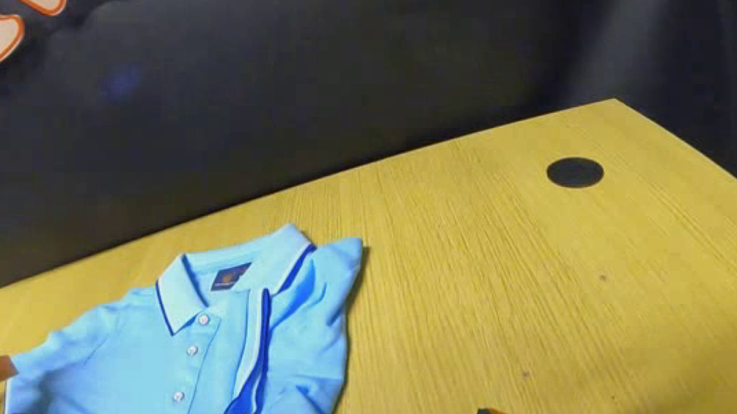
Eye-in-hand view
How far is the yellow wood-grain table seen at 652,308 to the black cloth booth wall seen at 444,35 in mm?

370 millimeters

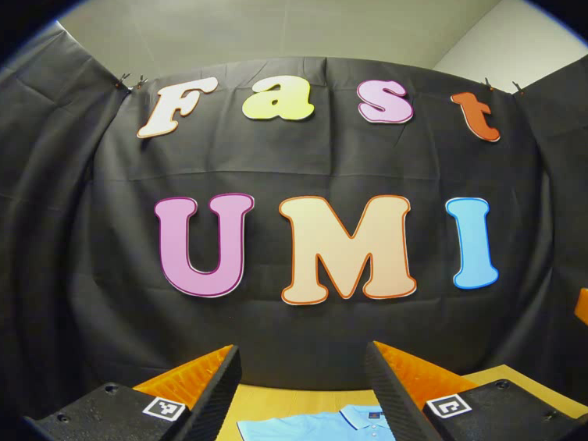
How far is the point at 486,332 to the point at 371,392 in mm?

382 millimeters

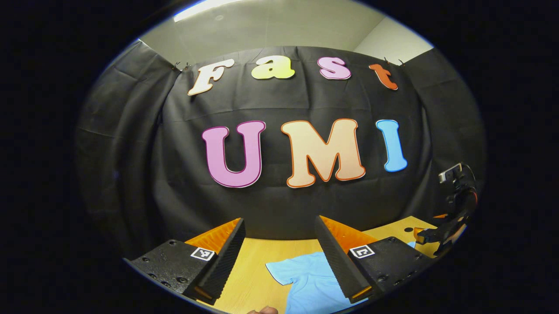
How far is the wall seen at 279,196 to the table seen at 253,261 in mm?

334 millimeters

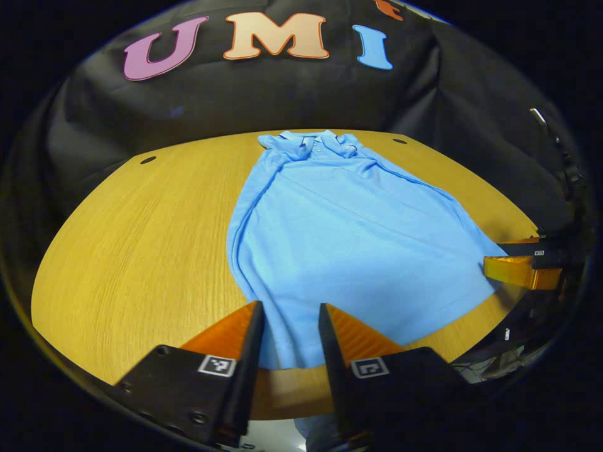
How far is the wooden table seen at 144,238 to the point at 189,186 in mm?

141 millimeters

